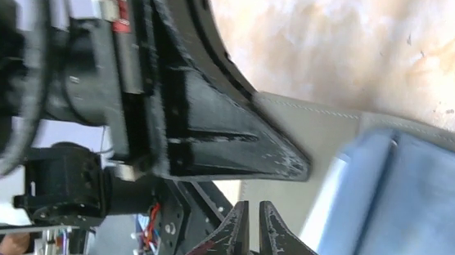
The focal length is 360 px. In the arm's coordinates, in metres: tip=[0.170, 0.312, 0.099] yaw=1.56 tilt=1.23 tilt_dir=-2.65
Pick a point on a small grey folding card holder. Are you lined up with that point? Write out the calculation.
Small grey folding card holder: at (423, 205)
Going straight down, the gripper lands at: (340, 206)
Gap right in the image ≈ 0.033 m
Gap up in the image ≈ 0.001 m
Image right, in the arm's axes = (cos(yaw), sin(yaw)) = (cos(1.56), sin(1.56)) = (0.011, 1.000)
Image up, in the arm's axes = (-sin(yaw), cos(yaw)) = (-1.000, 0.011)
Move = gap right × image right + gap up × image up = 0.033 × (0.011, 1.000) + 0.001 × (-1.000, 0.011) = (-0.001, 0.033) m
Goal = tip + move = (0.170, 0.312) + (-0.001, 0.033) = (0.169, 0.345) m
Length of the move = √((-0.001)² + 0.033²) = 0.033 m
Lined up (within 0.02 m)? 0.033 ≥ 0.02, so no
